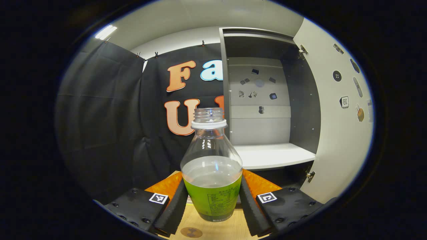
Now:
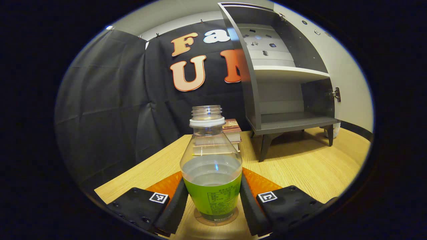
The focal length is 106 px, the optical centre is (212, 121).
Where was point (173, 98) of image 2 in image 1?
[166, 136]
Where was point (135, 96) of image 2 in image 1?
[130, 130]
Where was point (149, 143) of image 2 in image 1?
[144, 173]
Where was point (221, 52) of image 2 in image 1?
[216, 98]
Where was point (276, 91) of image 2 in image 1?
hidden
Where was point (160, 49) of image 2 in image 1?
[157, 76]
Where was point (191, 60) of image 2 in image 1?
[185, 102]
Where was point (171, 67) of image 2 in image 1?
[165, 105]
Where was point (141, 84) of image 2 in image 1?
[136, 116]
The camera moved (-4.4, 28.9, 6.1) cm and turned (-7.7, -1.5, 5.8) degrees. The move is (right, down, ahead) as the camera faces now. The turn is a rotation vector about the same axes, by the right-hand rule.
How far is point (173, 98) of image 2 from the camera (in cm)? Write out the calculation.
In image 1: (166, 136)
Lens distortion: too large to triangulate
Estimated depth ≈ 80.4 cm
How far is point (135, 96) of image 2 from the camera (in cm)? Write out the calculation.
In image 1: (130, 130)
Lens distortion: too large to triangulate
Estimated depth ≈ 66.8 cm
